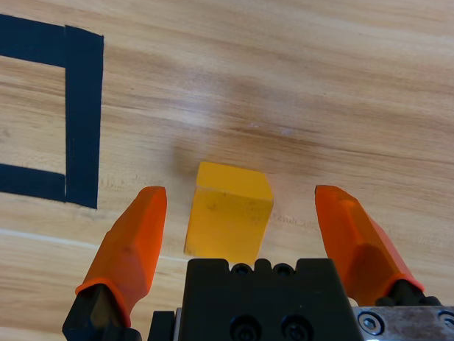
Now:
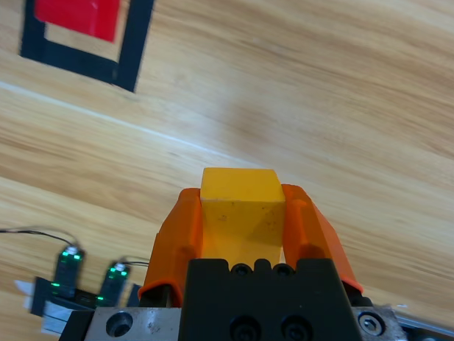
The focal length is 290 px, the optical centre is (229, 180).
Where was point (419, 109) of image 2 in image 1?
out of view
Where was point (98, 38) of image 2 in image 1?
[34, 148]
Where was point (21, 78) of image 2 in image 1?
out of view
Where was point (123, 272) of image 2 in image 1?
out of view
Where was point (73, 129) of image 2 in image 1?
[26, 258]
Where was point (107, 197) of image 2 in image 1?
hidden
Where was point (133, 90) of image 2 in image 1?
[95, 206]
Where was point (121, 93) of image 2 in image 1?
[78, 211]
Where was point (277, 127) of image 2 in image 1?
[295, 228]
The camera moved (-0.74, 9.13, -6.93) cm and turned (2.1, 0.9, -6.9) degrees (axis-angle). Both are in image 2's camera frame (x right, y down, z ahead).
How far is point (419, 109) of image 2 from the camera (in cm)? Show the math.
Match in image 1: out of view, so can't triangulate
Depth ≈ 25.2 cm
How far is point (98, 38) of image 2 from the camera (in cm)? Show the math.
Match in image 1: (34, 148)
Lens distortion: small
Without the rotation = (34, 148) rotated by (-2.1, -0.9, 6.9) degrees = (33, 135)
Parallax in y = 135 - 38 = 97 px
Pixels from centre = 135 - 180 = -45 px
Depth = (focal length × move down - pixels from centre × move ahead) / parallax = (290 × 9.13 - (-45) × (-6.93)) / 97 = (2647.7 - 311.85) / 97 = 2335.85 / 97 = 24.1 cm
